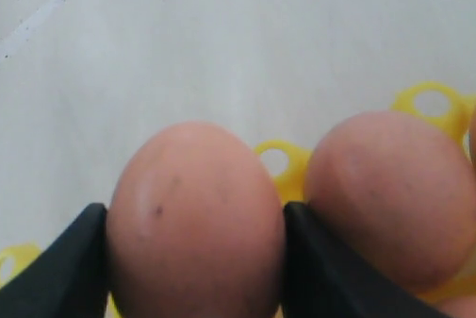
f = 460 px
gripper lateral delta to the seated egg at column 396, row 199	46mm right.
